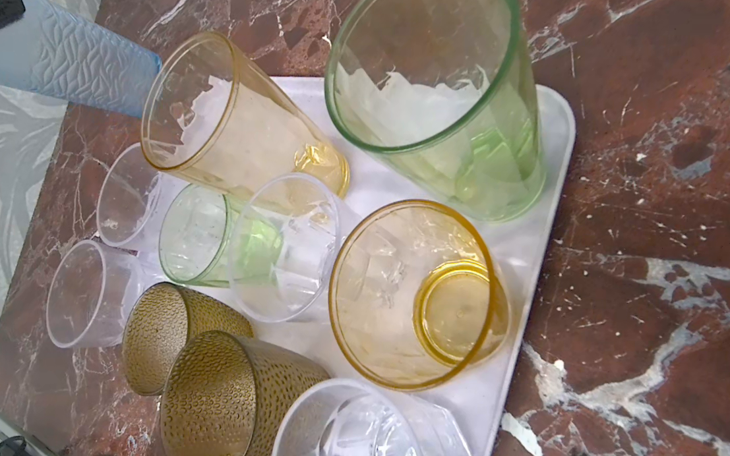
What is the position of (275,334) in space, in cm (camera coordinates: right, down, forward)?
(-7.3, 8.0, 35.7)

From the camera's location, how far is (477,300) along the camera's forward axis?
281 millimetres

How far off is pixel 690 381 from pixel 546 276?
80 mm

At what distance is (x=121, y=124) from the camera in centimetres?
57.3

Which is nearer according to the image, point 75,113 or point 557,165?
point 557,165

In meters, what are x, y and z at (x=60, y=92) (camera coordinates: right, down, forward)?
(-0.308, -0.128, 0.428)

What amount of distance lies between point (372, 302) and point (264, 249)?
0.310 feet

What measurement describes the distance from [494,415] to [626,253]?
0.11 m

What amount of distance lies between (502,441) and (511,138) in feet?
0.54

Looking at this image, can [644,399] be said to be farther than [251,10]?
No

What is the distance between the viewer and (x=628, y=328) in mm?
246

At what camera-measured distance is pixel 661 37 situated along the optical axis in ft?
0.90

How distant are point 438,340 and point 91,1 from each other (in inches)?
33.49

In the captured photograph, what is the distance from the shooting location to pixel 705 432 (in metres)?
0.22

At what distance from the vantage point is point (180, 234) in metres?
0.34

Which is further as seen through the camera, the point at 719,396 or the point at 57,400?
the point at 57,400

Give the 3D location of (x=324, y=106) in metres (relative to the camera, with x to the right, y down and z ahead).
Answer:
(-0.038, -0.101, 0.393)

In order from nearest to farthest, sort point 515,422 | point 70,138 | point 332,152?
point 515,422, point 332,152, point 70,138

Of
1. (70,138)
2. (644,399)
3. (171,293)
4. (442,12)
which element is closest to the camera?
(442,12)

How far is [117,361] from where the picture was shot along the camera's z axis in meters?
0.45

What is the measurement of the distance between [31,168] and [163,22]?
0.35 metres

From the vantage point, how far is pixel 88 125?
2.030 ft

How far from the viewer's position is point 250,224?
291 mm
